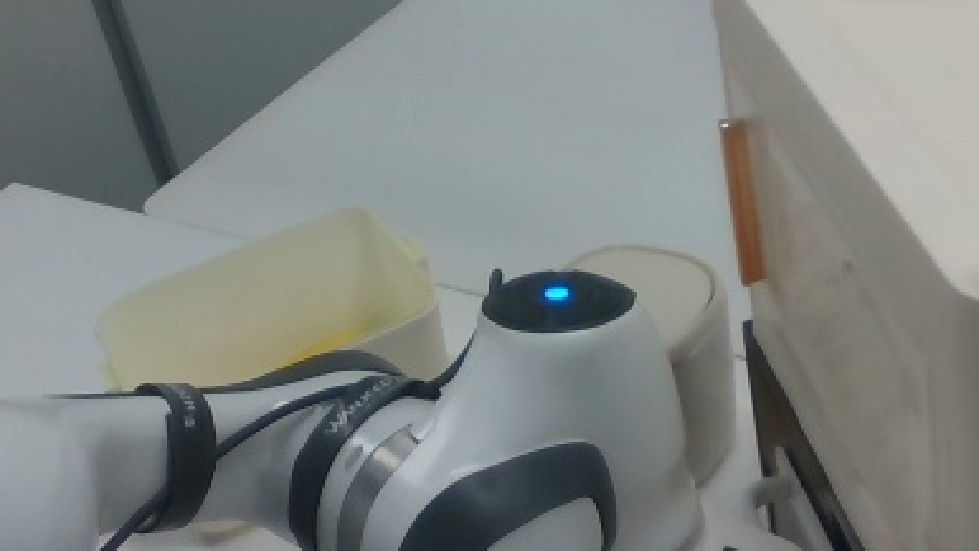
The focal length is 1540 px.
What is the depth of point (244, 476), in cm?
71.8
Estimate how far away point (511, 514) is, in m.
0.64
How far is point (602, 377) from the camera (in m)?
0.67
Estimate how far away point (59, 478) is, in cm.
54.5
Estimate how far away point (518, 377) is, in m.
0.66
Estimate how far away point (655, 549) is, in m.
0.71
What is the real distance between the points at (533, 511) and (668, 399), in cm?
9.4
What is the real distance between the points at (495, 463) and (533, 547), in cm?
3.9
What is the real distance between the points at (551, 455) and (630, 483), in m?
0.05
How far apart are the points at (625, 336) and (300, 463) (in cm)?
15.9
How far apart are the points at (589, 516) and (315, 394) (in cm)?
14.4
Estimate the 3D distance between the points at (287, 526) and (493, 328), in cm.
14.0
